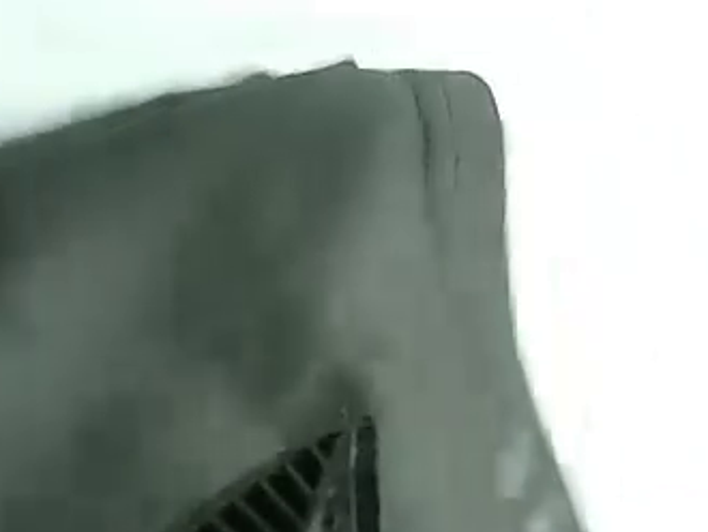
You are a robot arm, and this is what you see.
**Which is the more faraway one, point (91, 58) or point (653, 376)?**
point (653, 376)

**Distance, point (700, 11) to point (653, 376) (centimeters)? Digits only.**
10.6

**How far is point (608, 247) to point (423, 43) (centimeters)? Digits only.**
7.3

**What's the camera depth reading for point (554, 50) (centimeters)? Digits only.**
25.8

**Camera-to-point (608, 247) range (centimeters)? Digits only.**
25.7

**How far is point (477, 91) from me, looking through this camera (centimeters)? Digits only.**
24.3

